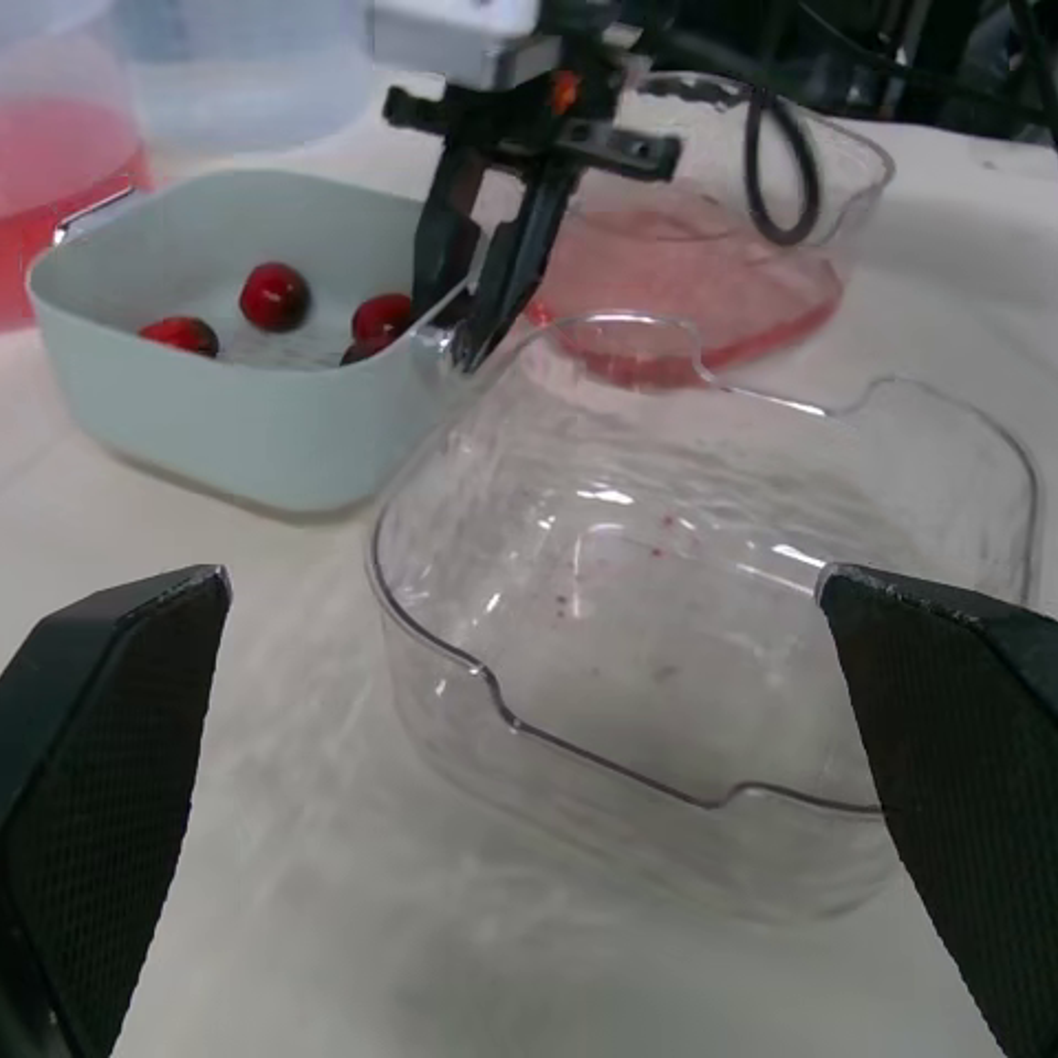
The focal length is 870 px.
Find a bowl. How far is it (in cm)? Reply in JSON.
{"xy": [600, 556], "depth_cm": 30.2}
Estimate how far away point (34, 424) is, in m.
0.366
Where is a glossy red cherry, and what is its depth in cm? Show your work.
Pixel: (276, 292)
Edges: (265, 330), (286, 265)
Apparent size = √((286 - 265)² + (330 - 265)²) = 68 px
Physical size ≈ 3.0 cm
Distance from the camera = focal length × physical size / apparent size = 870 × 3.0 / 68 = 38.4 cm
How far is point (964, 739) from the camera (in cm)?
7.4
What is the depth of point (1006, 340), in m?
0.397
